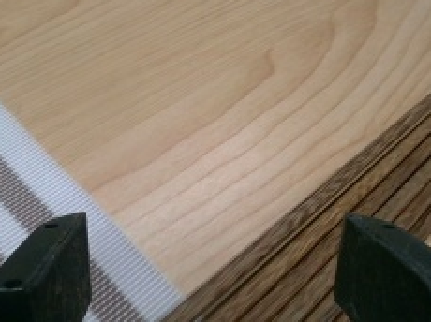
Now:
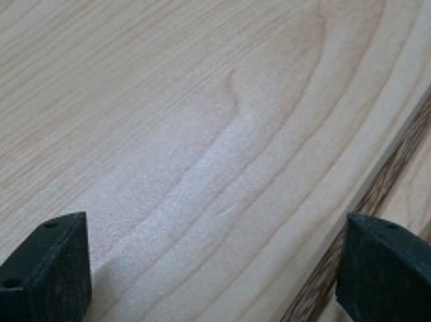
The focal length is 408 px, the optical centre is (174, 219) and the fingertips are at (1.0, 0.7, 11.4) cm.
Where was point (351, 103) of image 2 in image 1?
[349, 75]
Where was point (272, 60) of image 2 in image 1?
[297, 46]
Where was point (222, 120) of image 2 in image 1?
[263, 74]
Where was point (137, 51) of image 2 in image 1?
[206, 30]
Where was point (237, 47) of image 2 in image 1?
[273, 36]
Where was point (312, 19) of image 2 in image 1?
[325, 25]
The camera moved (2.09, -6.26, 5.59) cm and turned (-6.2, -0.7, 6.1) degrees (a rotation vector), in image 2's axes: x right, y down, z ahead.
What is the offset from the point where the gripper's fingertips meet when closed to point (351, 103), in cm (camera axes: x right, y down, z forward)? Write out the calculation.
In image 1: (349, 75)
Lens distortion: small
Without the rotation = (349, 75) rotated by (6.2, 0.7, -6.1) degrees = (344, 3)
Disparity in y = 3 - 103 = -100 px
Pixels from centre = 3 - 219 = -216 px
Depth = (focal length * move down - pixels from centre * move ahead) / disparity = (408 * (-6.26) - (-216) * 5.59) / (-100) = (-2554.08 - (-1207.44)) / (-100) = -1346.64 / (-100) = 13.5 cm
Right of the camera = (x - centre x) * depth / focal length = (351 - 174) * 13.5 / 408 = 5.9 cm
Down from the camera = (y - centre y) * depth / focal length = (103 - 219) * 13.5 / 408 = -3.8 cm
From the fingertips = (right, down, depth) - fingertips = (5.9, -3.8, 13.5) - (1.0, 0.7, 11.4) = (4.9, -4.5, 2.1) cm
Between the fingers? no
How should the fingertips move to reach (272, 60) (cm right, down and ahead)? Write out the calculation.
In image 1: (297, 46)
Lens distortion: small
Without the rotation = (297, 46) rotated by (6.2, 0.7, -6.1) degrees = (287, -23)
Disparity in y = -23 - 60 = -83 px
Pixels from centre = -23 - 219 = -242 px
Depth = (focal length * move down - pixels from centre * move ahead) / disparity = (408 * (-6.26) - (-242) * 5.59) / (-83) = (-2554.08 - (-1352.78)) / (-83) = -1201.3 / (-83) = 14.5 cm
Right of the camera = (x - centre x) * depth / focal length = (272 - 174) * 14.5 / 408 = 3.5 cm
Down from the camera = (y - centre y) * depth / focal length = (60 - 219) * 14.5 / 408 = -5.7 cm
From the fingertips = (right, down, depth) - fingertips = (3.5, -5.7, 14.5) - (1.0, 0.7, 11.4) = (2.5, -6.4, 3.1) cm
Between the fingers? no
